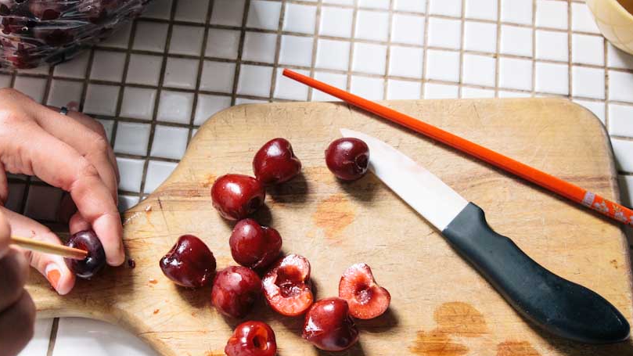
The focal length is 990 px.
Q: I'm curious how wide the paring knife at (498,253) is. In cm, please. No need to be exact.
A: 2 centimetres.
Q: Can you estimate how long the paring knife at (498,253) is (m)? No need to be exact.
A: 0.17 metres.
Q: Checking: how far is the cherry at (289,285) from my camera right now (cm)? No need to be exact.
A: 50 centimetres.
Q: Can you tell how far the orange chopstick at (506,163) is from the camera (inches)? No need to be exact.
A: 20 inches.
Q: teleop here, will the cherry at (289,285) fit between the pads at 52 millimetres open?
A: Yes.
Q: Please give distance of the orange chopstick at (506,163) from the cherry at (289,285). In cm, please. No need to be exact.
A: 13 centimetres.
